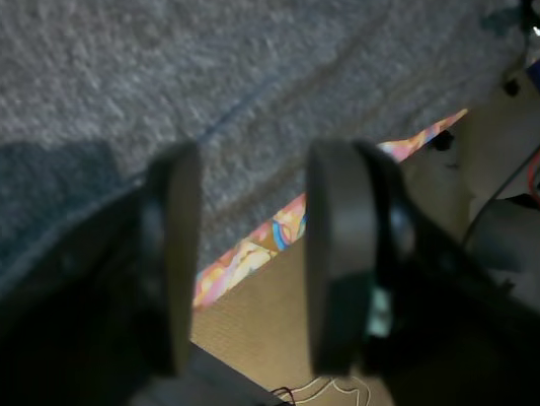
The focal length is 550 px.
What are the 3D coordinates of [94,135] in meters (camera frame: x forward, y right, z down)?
(0.220, -0.070, -0.027)

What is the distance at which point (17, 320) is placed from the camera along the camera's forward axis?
0.238ft

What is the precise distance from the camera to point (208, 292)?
0.292m

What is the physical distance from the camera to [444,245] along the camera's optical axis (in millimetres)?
88

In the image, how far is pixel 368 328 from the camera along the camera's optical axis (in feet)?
0.291

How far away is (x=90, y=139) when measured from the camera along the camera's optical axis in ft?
0.718

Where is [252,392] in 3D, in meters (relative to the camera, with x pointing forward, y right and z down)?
(0.339, -0.010, 0.117)

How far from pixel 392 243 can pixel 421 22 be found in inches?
11.71

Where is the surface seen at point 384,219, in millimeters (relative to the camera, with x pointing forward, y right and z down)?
(90, 19, 3)

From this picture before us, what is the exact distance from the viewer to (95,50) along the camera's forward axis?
0.221m

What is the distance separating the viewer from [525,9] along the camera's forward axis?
433 millimetres

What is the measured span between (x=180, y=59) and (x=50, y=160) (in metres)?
0.074

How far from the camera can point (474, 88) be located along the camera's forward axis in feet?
1.359

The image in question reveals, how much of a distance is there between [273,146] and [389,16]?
119 mm

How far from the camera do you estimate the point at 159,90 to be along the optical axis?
23.8 centimetres
